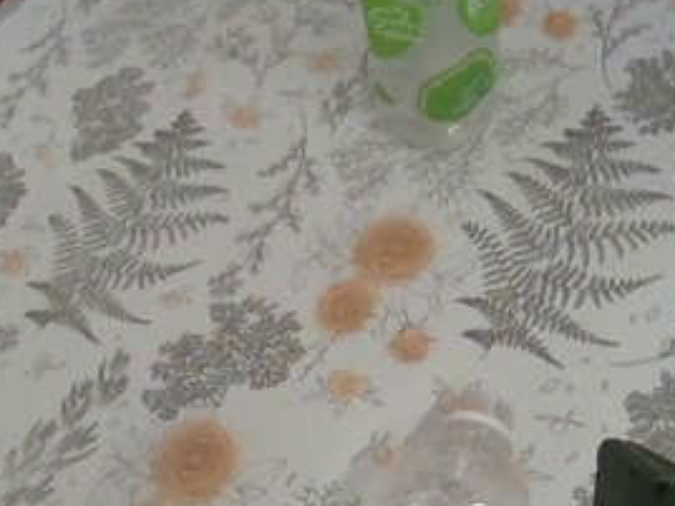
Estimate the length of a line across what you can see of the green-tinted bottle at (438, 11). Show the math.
Real span ≈ 6.6 cm
Opposite edges: (361, 11), (499, 11)
Apparent span = 499 − 361 = 138 px
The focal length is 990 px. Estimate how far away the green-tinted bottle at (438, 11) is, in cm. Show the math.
Depth = focal length × real span ÷ apparent span = 990 × 6.6 ÷ 138 = 47.3 cm
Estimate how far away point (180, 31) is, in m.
0.62
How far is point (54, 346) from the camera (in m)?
0.52
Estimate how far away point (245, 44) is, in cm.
60.0
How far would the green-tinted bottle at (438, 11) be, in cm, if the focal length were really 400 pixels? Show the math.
Depth = focal length × real span ÷ apparent span = 400 × 6.6 ÷ 138 = 19.1 cm
